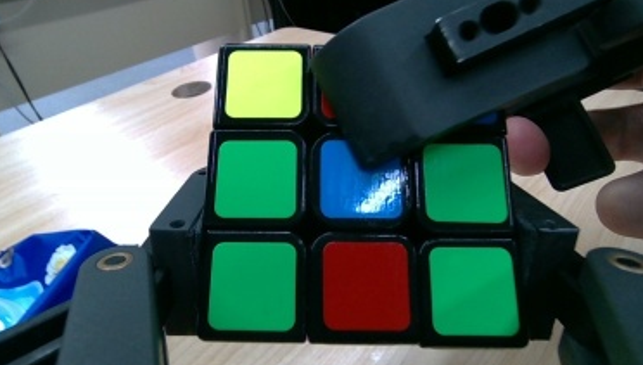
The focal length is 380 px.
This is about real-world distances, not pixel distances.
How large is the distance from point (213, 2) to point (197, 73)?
55.61 inches

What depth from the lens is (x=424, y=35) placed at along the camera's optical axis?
2.49 inches

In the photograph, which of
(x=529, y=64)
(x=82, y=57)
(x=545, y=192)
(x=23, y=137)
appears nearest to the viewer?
(x=529, y=64)

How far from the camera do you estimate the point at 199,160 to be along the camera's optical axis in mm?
329

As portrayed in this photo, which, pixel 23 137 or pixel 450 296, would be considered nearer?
pixel 450 296

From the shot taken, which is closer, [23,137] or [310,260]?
[310,260]

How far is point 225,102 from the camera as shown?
0.256 feet

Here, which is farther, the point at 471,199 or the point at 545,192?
the point at 545,192

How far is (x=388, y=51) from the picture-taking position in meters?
0.063

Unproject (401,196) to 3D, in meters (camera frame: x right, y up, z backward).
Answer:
(0.016, -0.003, -0.074)

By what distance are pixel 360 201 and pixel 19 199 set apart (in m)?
0.344

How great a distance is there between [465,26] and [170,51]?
70.93 inches

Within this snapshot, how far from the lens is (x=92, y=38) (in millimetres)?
1373

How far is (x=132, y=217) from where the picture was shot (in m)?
0.273

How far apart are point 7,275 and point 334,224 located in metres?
0.229

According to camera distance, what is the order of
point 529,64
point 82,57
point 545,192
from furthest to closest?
point 82,57, point 545,192, point 529,64

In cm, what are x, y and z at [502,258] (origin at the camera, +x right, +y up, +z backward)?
(3.4, -1.4, -7.2)

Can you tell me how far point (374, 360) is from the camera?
179 mm

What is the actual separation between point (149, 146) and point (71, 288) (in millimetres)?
207

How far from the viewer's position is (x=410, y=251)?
0.072 m

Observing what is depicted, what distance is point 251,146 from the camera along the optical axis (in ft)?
0.251

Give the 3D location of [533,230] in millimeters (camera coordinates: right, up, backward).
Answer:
(40, -9, -72)

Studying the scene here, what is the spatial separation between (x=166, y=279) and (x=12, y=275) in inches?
7.91
